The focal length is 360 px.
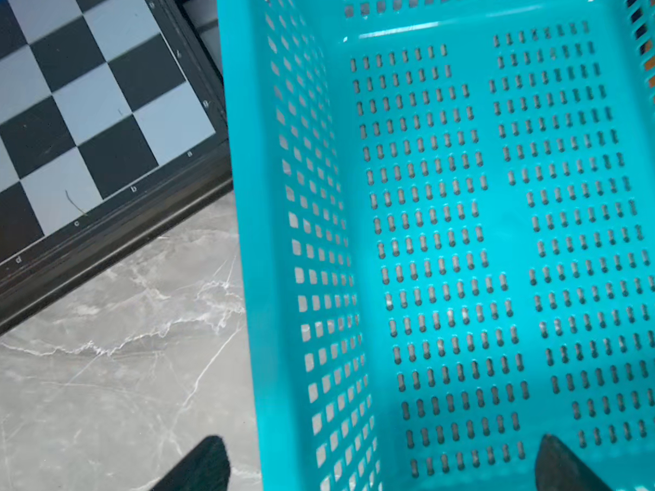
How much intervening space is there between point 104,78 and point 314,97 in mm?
131

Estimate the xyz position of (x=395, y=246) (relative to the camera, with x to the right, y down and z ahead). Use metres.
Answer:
(0.045, 0.001, 0.233)

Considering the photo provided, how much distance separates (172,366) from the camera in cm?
24.6

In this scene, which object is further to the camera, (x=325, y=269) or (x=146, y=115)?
(x=146, y=115)

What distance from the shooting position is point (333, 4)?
0.775 feet

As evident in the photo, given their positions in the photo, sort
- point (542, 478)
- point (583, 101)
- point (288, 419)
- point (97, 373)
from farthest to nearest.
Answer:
1. point (97, 373)
2. point (583, 101)
3. point (288, 419)
4. point (542, 478)

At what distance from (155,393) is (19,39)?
22.0 centimetres

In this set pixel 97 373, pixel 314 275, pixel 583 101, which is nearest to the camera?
pixel 314 275

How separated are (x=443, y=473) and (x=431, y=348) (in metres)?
0.068

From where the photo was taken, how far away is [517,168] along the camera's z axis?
0.223 metres

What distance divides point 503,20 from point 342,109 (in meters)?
0.127

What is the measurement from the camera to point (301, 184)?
0.166 m

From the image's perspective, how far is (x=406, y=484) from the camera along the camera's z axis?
208 millimetres

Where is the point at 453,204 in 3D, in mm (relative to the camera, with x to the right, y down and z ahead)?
(82, -25, 227)

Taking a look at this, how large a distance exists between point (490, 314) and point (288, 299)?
0.140 meters

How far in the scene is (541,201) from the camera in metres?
0.217

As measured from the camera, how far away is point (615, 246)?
0.674ft

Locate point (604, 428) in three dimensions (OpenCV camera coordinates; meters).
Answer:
(0.164, 0.101, 0.193)

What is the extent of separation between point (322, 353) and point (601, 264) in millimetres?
184

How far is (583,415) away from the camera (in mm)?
197

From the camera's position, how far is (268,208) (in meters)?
0.134

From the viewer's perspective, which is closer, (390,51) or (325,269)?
(325,269)

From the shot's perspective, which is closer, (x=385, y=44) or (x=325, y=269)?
(x=325, y=269)
